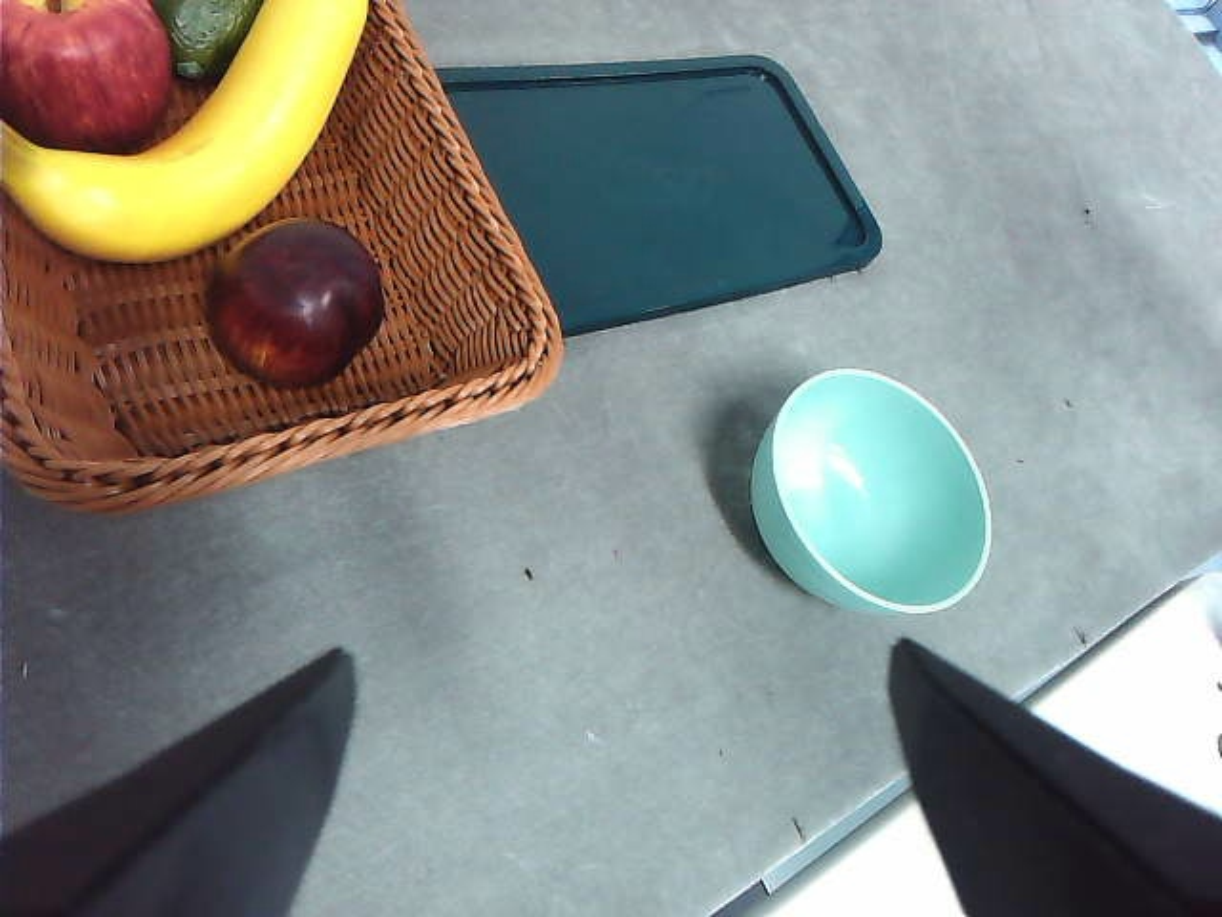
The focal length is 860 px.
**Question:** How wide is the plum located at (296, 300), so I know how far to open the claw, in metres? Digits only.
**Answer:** 0.066

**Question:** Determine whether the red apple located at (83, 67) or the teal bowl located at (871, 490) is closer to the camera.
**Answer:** red apple

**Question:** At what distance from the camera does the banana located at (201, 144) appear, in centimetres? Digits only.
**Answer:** 33.6

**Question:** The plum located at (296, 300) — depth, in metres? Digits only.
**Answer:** 0.312

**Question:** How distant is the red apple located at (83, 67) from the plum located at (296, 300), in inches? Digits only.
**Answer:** 4.4

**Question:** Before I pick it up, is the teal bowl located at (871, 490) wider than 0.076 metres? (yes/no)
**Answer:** yes

